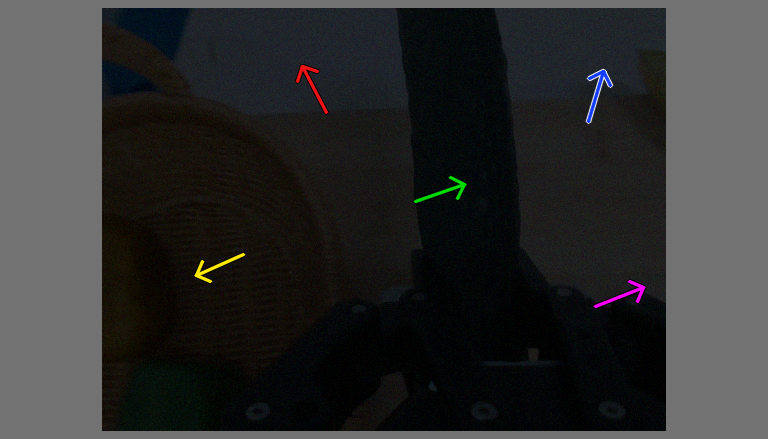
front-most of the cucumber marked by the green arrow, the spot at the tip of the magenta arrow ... The cucumber marked by the green arrow
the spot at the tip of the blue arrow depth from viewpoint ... 369 mm
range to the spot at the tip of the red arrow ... 407 mm
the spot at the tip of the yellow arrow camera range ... 352 mm
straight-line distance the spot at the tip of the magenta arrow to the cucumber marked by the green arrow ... 202 mm
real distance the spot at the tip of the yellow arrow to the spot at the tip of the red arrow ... 175 mm
